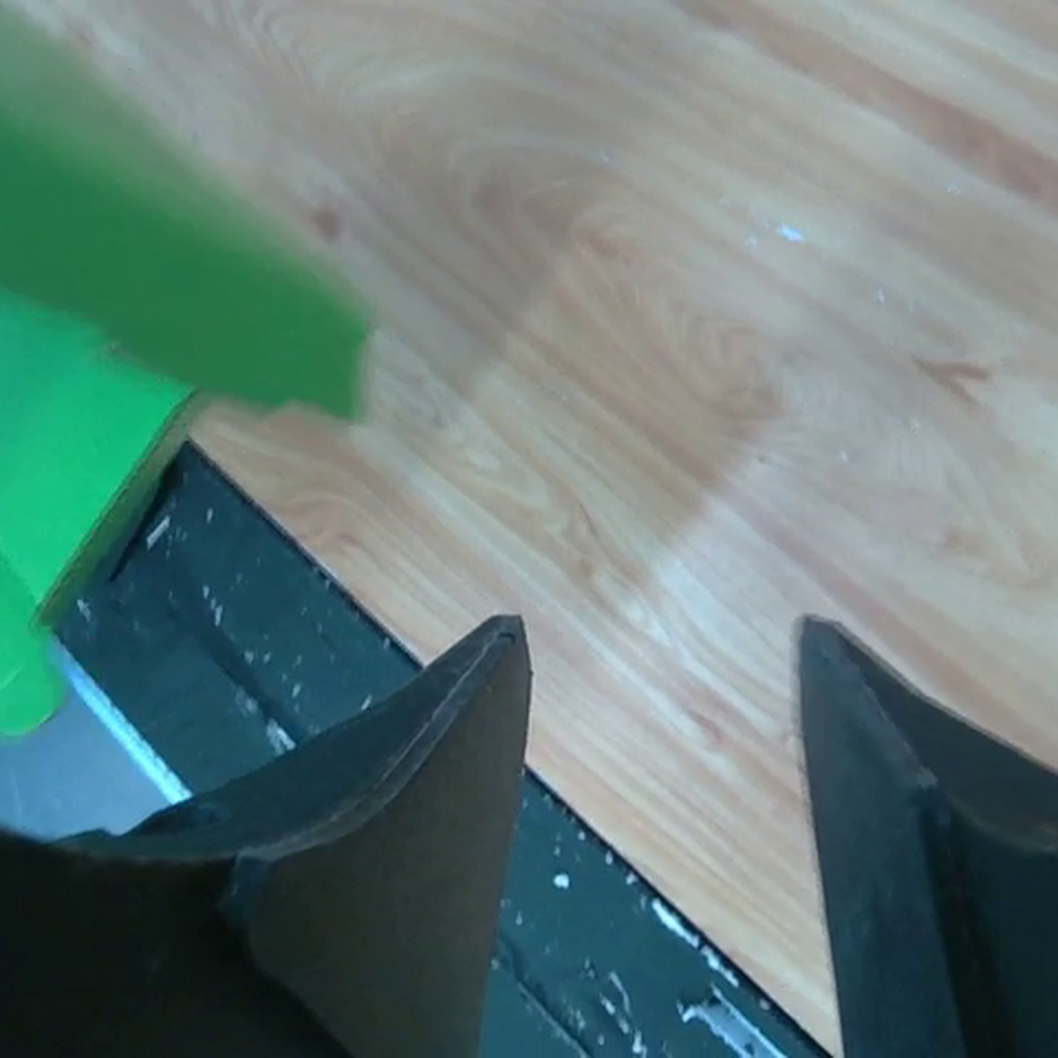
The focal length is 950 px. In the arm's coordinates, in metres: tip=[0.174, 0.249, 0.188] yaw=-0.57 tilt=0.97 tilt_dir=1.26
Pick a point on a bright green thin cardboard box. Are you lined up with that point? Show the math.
Bright green thin cardboard box: at (67, 287)
Where the gripper would land if lowered straight down: (837, 601)
Offset right in the image ~ -0.064 m
Offset up in the image ~ 0.050 m
Image right, in the arm's axes = (cos(yaw), sin(yaw)) = (cos(-0.57), sin(-0.57)) = (0.842, -0.540)
Image up, in the arm's axes = (-sin(yaw), cos(yaw)) = (0.540, 0.842)
Move = offset right * image right + offset up * image up = -0.064 * (0.842, -0.540) + 0.050 * (0.540, 0.842) = (-0.027, 0.077) m
New position = tip + move = (0.174, 0.249) + (-0.027, 0.077) = (0.147, 0.326) m
Distance to move = sqrt((-0.027)**2 + 0.077**2) = 0.082 m
Lined up (within 0.02 m)? 0.082 >= 0.02, so no
